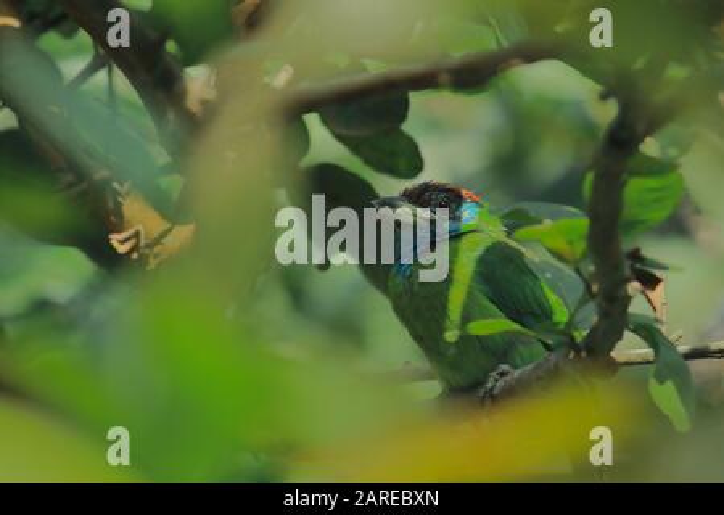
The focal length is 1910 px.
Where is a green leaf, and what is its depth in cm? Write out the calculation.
Location: (668, 375)
Endpoints: (641, 316), (687, 430)
Size in pixels = √((687 − 641)² + (430 − 316)²) = 123 px
True size ≈ 6.8 cm
Distance from the camera = focal length × true size / size in pixels = 1910 × 6.8 / 123 = 105.6 cm
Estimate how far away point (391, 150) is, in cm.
141.9
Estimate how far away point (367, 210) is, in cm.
143.0
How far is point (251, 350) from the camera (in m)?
0.76
